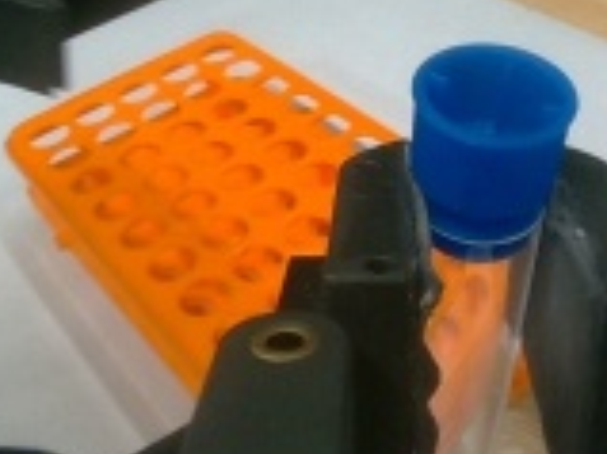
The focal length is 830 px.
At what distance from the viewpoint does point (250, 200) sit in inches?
12.83

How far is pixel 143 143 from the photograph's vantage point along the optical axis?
367 millimetres

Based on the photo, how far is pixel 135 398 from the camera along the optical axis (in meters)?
0.328

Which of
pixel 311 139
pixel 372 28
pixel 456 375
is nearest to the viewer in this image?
pixel 456 375

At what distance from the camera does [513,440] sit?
19.1 cm

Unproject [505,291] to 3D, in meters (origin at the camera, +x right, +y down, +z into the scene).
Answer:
(0.021, 0.007, 0.087)

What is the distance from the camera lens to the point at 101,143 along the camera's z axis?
1.220ft

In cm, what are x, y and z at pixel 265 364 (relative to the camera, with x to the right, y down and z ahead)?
(-0.3, 1.1, 6.9)

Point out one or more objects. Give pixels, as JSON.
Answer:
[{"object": "clear test tube", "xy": [463, 402]}, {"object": "blue cap", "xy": [490, 158]}]

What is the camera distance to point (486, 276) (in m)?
0.085

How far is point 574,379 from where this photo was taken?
8.0cm

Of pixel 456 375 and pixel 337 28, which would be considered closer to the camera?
pixel 456 375

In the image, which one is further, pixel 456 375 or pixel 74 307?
pixel 74 307

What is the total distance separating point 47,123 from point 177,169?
78 millimetres

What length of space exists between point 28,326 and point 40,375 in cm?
3.0

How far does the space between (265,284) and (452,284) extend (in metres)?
0.208

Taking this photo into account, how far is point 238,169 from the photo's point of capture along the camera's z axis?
344 millimetres
